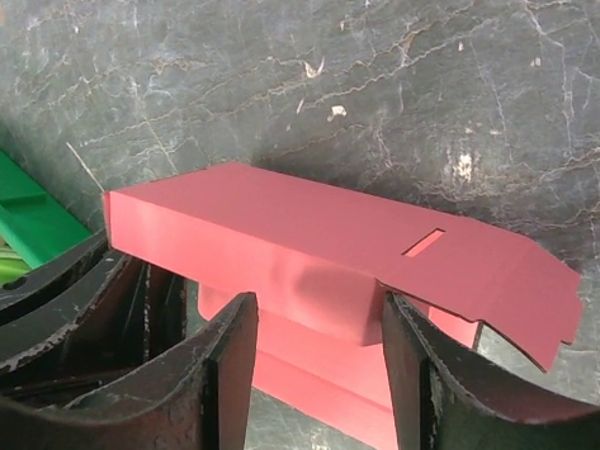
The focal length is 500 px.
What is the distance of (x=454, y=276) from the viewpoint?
0.491ft

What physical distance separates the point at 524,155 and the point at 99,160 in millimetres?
297

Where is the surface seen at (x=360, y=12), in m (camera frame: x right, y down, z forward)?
(0.027, -0.094, 0.220)

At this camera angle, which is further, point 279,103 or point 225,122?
point 225,122

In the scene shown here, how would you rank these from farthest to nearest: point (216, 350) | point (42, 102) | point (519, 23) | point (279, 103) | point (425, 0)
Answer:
point (42, 102) → point (279, 103) → point (425, 0) → point (519, 23) → point (216, 350)

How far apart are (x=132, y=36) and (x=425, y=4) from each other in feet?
0.656

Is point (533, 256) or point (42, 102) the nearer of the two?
point (533, 256)

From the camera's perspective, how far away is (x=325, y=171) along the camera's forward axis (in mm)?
246

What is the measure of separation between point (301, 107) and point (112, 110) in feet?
0.544

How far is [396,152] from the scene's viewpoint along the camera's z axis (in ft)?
0.723

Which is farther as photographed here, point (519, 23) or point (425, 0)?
point (425, 0)

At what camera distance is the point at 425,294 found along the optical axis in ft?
0.456

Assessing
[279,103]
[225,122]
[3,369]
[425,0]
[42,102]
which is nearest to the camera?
[3,369]

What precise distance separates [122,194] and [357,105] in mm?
110

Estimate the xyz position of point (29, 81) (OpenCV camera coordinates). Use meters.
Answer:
(-0.219, -0.116, 0.415)

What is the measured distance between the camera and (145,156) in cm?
33.6

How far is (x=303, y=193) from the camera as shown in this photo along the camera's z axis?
21.5 cm

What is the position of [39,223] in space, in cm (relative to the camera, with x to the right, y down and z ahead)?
(-19.1, -0.1, 37.3)

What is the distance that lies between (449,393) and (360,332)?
0.246 ft

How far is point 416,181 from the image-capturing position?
8.52 inches

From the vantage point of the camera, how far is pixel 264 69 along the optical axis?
0.852ft

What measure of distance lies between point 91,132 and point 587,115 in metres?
0.324

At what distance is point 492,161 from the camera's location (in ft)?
0.638
